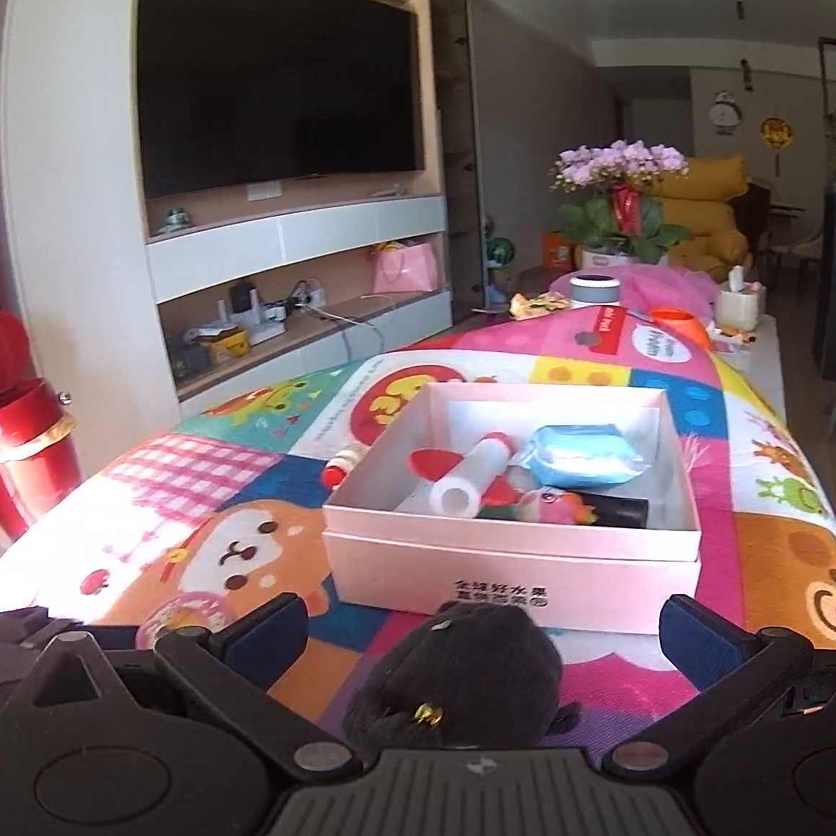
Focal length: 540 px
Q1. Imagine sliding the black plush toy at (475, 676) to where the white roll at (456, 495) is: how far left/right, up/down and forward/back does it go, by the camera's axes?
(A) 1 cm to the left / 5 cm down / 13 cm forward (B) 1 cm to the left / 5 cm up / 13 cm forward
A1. (B)

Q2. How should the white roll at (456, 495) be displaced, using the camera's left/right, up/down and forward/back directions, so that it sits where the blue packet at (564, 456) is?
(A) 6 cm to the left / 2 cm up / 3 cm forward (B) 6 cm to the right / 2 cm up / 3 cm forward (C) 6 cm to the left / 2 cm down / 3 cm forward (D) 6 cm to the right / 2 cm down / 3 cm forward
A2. (B)

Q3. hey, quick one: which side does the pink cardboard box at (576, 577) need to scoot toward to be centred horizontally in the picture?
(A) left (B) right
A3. (A)

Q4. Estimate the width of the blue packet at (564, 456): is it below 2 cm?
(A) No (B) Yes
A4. (A)

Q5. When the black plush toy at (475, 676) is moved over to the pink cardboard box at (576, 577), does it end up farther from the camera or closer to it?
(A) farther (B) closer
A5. (A)

